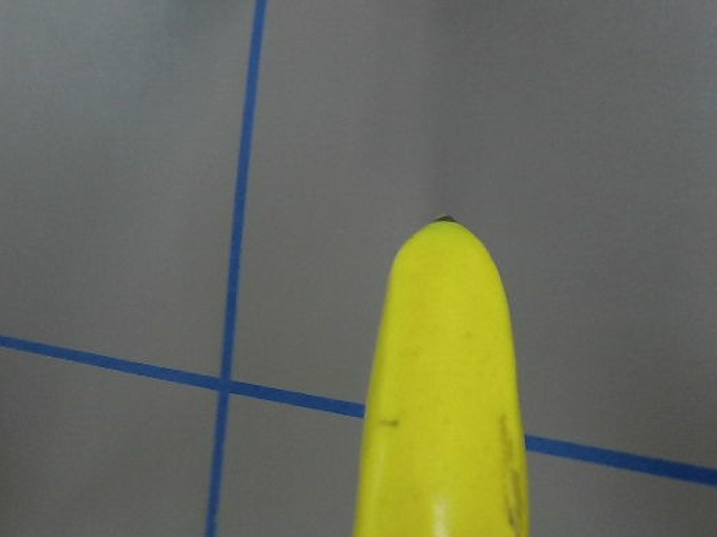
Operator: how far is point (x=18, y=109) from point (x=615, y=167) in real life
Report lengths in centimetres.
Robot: about 52.9 centimetres
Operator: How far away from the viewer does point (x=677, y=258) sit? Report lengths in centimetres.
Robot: about 37.2 centimetres
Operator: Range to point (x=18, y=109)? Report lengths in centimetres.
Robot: about 60.6 centimetres
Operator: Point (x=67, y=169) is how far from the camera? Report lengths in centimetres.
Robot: about 57.6 centimetres
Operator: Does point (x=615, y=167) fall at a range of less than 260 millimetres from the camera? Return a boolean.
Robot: false
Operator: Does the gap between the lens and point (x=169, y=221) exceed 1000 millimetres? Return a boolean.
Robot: false
